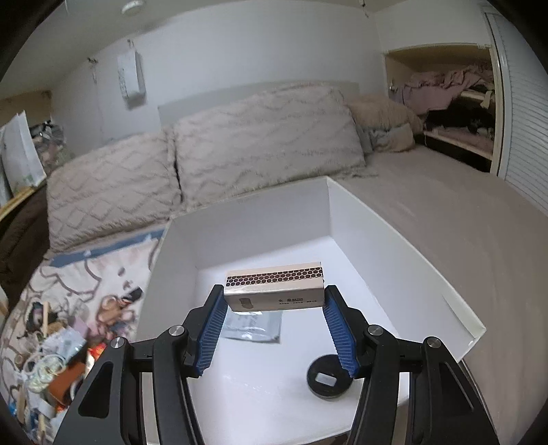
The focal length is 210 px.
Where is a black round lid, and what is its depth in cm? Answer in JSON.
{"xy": [327, 380], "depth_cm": 16.8}
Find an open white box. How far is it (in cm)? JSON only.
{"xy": [402, 242], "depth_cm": 17.7}
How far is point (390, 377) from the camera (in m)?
0.05
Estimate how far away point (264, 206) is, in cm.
32.7
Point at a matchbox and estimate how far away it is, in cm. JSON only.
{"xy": [275, 287], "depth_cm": 10.7}
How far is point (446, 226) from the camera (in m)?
0.37
